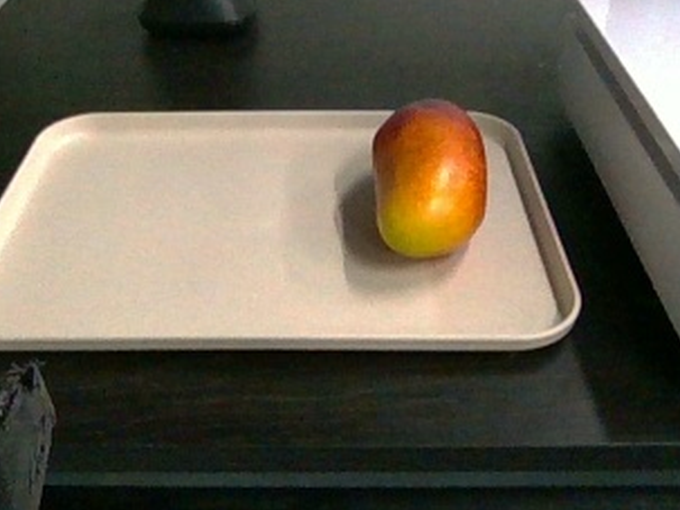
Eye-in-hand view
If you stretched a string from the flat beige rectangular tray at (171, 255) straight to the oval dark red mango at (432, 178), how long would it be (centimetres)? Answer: 14.3 cm
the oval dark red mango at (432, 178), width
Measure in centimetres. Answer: 5.7 cm
